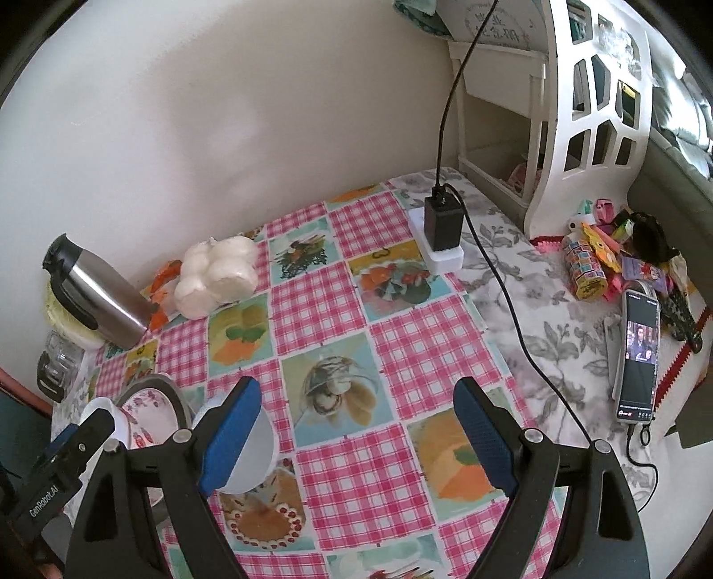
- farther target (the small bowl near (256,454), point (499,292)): Point (499,292).
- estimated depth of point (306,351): 0.344 m.
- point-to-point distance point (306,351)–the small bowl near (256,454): 0.150 m.
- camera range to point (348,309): 0.364 m.
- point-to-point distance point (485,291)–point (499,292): 0.020 m.
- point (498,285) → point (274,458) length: 0.343 m.
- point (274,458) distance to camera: 0.229 m.
